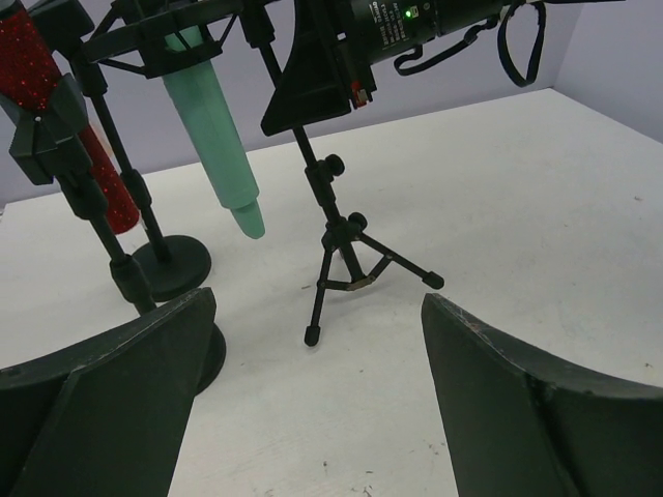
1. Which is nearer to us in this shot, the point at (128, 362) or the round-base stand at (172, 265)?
The point at (128, 362).
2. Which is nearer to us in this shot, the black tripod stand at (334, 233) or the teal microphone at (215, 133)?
The teal microphone.
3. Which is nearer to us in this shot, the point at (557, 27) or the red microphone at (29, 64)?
The red microphone at (29, 64).
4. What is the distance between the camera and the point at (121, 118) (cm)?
63.7 cm.
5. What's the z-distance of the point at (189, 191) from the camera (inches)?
25.9 in.
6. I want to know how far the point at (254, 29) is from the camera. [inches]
12.0 in.
